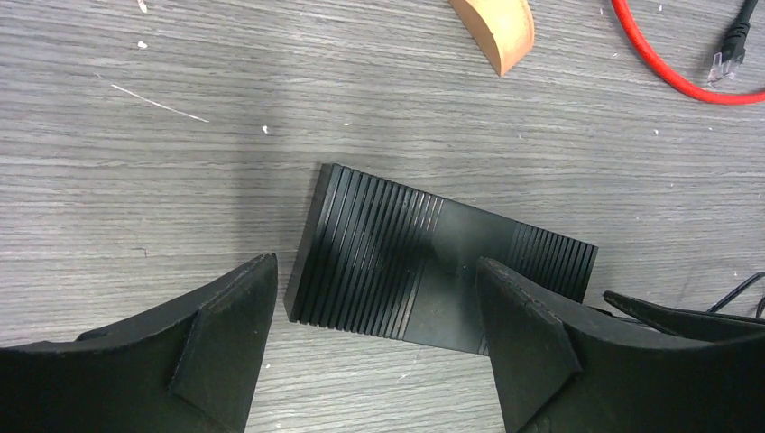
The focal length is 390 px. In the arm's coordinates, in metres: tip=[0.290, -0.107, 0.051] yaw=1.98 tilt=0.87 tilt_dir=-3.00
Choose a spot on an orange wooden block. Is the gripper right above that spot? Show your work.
Orange wooden block: pixel (498, 20)
Where the gripper would land: (367, 261)
Gap right in the picture ≈ 0.064 m
Gap up in the picture ≈ 0.108 m
Picture right, in the arm's axes = (cos(yaw), sin(yaw)) = (cos(1.98), sin(1.98)) = (-0.398, 0.917)
Picture up, in the arm's axes = (-sin(yaw), cos(yaw)) = (-0.917, -0.398)
Move = gap right × picture right + gap up × picture up = 0.064 × (-0.398, 0.917) + 0.108 × (-0.917, -0.398) = (-0.125, 0.016) m
Target = tip + move = (0.290, -0.107) + (-0.125, 0.016) = (0.165, -0.091) m
Distance to move = √((-0.125)² + 0.016²) = 0.126 m
Lined up (within 0.02 m)? 0.126 ≥ 0.02, so no
